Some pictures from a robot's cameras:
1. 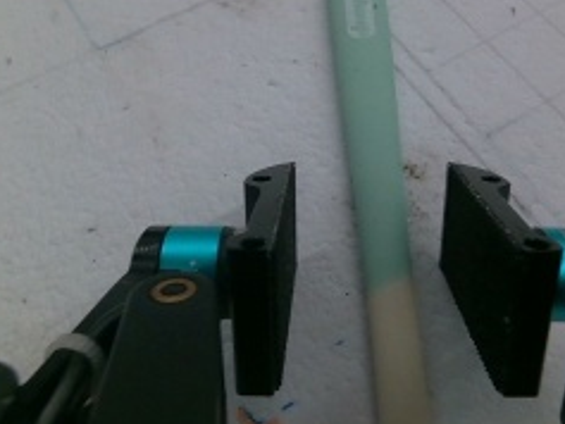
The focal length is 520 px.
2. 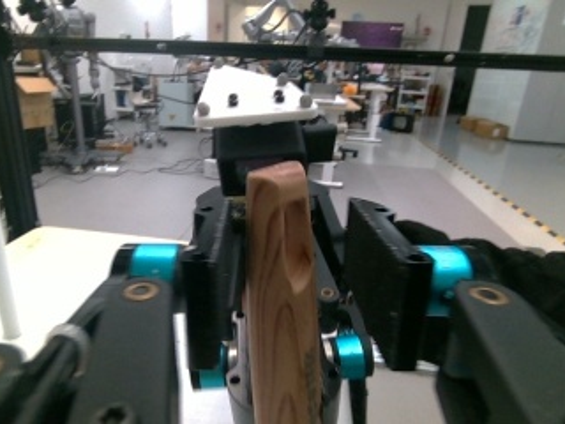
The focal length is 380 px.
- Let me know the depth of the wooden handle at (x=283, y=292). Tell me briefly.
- Somewhere near 0.10 meters.
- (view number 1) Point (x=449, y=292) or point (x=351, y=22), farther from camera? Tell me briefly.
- My answer is point (x=351, y=22).
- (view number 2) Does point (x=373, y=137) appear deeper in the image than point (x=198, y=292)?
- yes
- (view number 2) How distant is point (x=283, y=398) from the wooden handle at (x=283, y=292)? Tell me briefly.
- Best guess: 0.03 meters.
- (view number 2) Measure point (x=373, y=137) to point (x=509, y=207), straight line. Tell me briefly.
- Straight line: 1.98 meters.
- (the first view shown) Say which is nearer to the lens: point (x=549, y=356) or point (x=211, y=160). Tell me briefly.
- Pretty sure it's point (x=549, y=356).
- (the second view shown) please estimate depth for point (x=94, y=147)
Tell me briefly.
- It's about 3.42 meters away.
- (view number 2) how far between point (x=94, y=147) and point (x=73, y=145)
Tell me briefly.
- Just about 0.23 meters.
